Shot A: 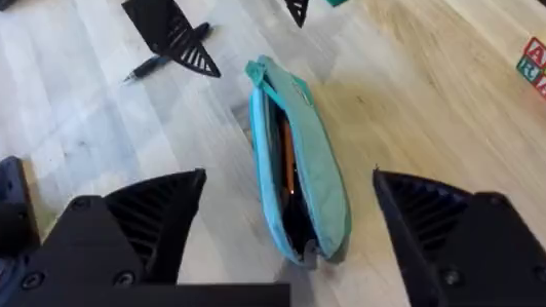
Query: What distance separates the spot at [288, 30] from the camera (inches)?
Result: 20.5 inches.
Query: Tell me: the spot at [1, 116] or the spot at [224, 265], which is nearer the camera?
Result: The spot at [224, 265].
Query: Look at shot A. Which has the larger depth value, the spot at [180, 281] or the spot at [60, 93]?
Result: The spot at [60, 93].
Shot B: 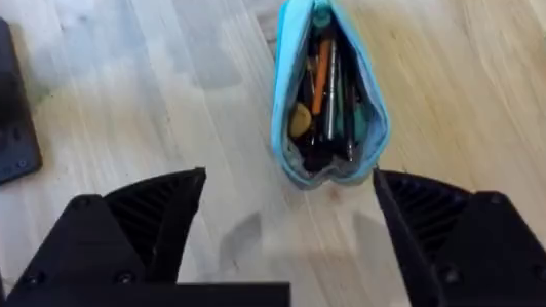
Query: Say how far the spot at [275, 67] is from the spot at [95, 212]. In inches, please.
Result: 13.0 inches.
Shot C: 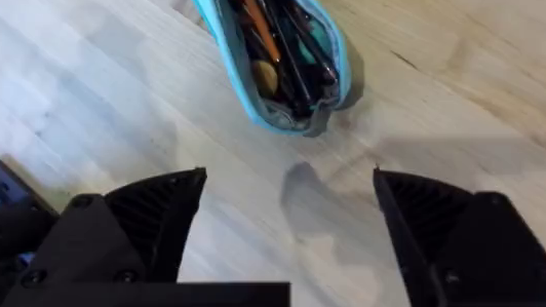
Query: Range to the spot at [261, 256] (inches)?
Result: 16.0 inches.
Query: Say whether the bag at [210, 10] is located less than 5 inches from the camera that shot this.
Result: No.
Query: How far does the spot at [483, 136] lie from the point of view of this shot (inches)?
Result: 13.6 inches.
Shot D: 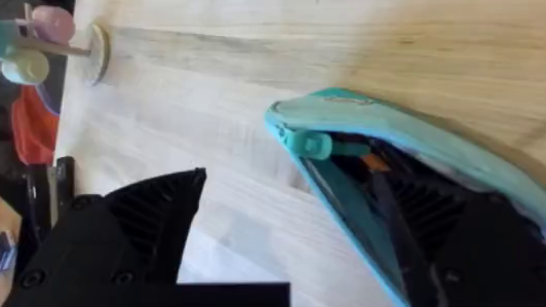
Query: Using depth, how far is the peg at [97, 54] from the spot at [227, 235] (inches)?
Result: 15.3 inches.
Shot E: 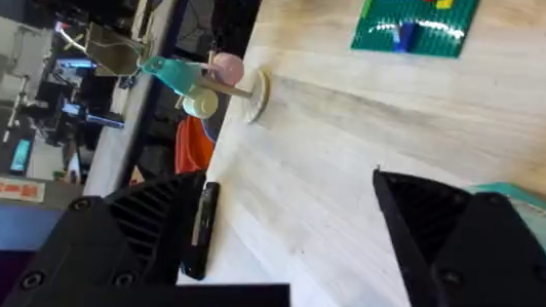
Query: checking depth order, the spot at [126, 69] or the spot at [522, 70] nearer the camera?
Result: The spot at [522, 70].
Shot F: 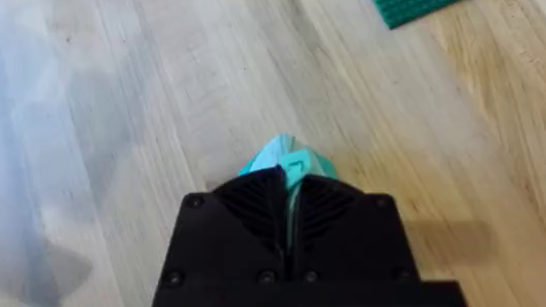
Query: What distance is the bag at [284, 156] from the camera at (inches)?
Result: 7.8 inches.
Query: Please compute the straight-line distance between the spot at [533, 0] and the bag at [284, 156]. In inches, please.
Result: 11.0 inches.
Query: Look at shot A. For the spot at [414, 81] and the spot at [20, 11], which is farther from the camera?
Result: The spot at [20, 11].
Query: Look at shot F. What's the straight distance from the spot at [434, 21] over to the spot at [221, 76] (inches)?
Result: 7.5 inches.
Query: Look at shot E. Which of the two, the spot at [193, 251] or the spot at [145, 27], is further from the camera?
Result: The spot at [145, 27].
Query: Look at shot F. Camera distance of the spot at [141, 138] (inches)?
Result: 12.7 inches.
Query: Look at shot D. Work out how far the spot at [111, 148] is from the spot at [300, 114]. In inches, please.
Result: 16.9 inches.
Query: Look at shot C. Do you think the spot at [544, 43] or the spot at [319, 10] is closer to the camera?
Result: The spot at [319, 10].
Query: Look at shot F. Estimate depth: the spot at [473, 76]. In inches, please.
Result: 11.9 inches.
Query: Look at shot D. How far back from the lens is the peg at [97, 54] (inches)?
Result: 23.9 inches.
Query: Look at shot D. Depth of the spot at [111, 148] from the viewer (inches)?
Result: 23.1 inches.
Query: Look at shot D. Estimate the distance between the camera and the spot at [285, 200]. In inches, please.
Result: 14.6 inches.
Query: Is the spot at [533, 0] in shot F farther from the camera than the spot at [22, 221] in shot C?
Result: No.
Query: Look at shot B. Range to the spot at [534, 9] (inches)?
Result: 17.4 inches.
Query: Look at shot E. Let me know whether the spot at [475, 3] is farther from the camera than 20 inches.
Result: No.
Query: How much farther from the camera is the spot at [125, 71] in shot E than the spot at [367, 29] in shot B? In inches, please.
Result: 67.4 inches.
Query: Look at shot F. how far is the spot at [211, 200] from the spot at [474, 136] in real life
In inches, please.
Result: 9.1 inches.
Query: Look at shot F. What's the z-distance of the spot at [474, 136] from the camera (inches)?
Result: 11.5 inches.
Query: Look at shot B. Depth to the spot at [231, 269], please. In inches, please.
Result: 15.9 inches.
